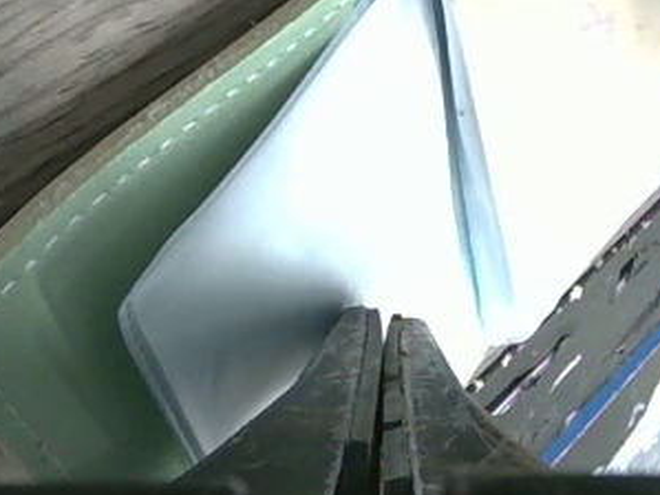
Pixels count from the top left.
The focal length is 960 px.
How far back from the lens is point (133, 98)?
0.102 m.
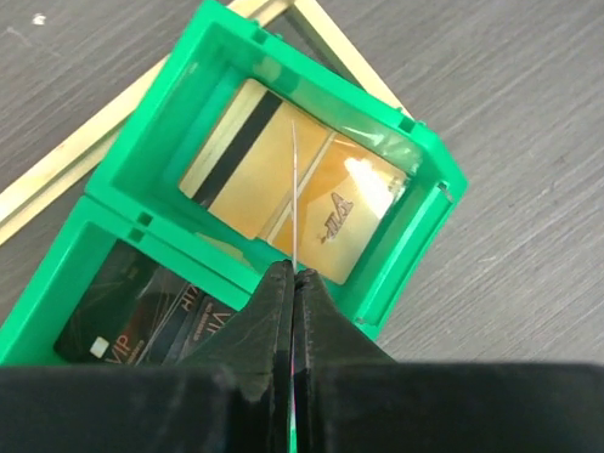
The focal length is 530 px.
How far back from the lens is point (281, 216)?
0.342 m.
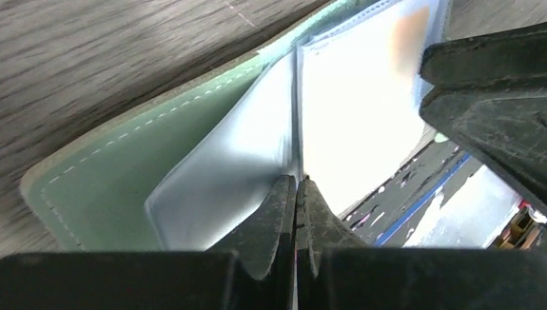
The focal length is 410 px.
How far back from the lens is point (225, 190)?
0.128 m.
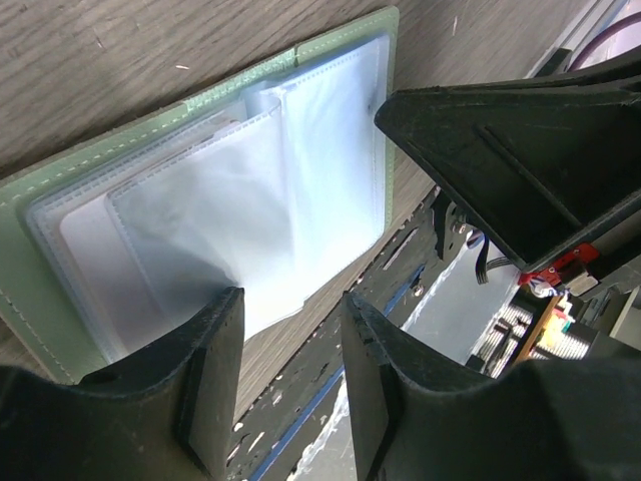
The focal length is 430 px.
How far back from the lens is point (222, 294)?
0.136 m.
